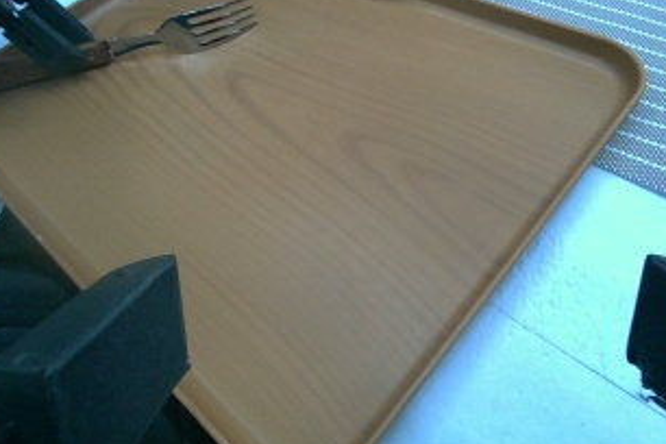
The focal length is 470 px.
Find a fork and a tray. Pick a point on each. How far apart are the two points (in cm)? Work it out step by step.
Fork: pixel (194, 31), depth ≈ 32.6 cm
Tray: pixel (344, 157), depth ≈ 24.4 cm
Offset across the image ≈ 14.9 cm
Depth offset = 32.6 - 24.4 = 8.2 cm
Distance = sqrt(offset across the image^2 + depth offset^2) = sqrt(14.9^2 + 8.2^2) = 17.0 cm
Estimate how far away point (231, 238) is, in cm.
22.9
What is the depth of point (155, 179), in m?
0.258
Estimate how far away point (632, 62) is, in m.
0.239
